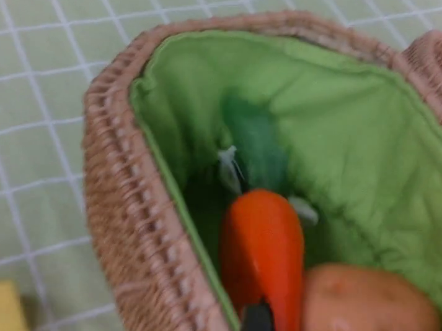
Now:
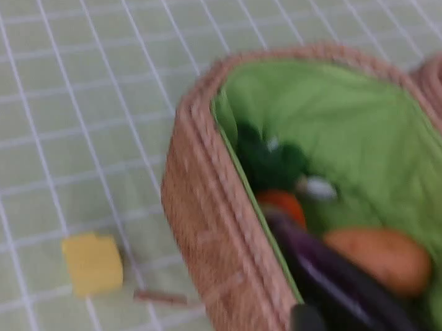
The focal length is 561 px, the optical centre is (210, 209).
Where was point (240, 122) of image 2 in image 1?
[182, 120]
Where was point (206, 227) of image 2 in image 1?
[134, 269]
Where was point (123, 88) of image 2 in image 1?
[44, 84]
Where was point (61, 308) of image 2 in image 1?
out of view
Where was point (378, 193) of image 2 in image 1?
[366, 214]
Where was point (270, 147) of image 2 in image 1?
[225, 156]
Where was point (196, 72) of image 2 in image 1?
hidden
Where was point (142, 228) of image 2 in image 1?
[62, 264]
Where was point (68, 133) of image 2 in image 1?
out of view
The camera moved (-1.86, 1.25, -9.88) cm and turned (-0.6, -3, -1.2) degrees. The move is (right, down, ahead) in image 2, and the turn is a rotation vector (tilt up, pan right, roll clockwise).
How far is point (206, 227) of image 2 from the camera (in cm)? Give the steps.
Match in image 1: (134, 269)
Lens distortion: small
Corrected for the turn = (134, 269) rotated by (0.6, 3, 1.2) degrees = (163, 261)
Disparity in x = 163 - 206 = -43 px
Pixels from centre = 163 - 210 = -47 px
Depth = (focal length · move right - pixels from centre · move ahead) / disparity = (561 · (-1.86) - (-47) · (-9.88)) / (-43) = (-1043.46 - 464.36) / (-43) = -1507.82 / (-43) = 35.1 cm
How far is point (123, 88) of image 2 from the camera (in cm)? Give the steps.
Match in image 1: (44, 84)
Lens distortion: small
Corrected for the turn = (44, 84) rotated by (0.6, 3, 1.2) degrees = (78, 76)
Disparity in x = 78 - 123 = -45 px
Pixels from centre = 78 - 210 = -132 px
Depth = (focal length · move right - pixels from centre · move ahead) / disparity = (561 · (-1.86) - (-132) · (-9.88)) / (-45) = (-1043.46 - 1304.16) / (-45) = -2347.62 / (-45) = 52.2 cm
